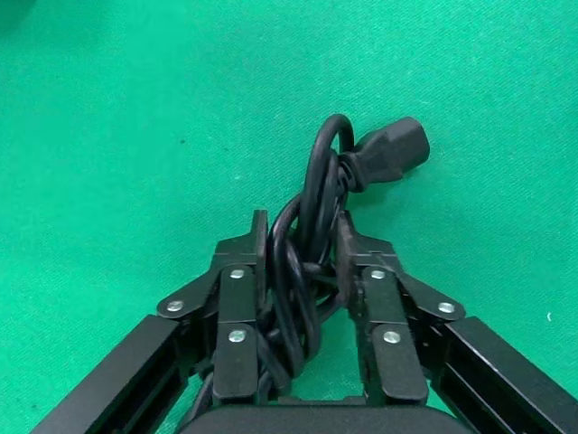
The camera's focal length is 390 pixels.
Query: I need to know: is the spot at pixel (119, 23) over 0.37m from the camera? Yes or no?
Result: no
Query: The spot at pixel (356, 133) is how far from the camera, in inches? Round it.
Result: 8
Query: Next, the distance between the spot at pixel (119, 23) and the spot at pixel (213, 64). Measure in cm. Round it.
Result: 5
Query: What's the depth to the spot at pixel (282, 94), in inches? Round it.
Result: 8
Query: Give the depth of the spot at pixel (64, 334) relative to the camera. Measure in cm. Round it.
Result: 19
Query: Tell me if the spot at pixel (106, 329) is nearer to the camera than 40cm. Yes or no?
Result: yes
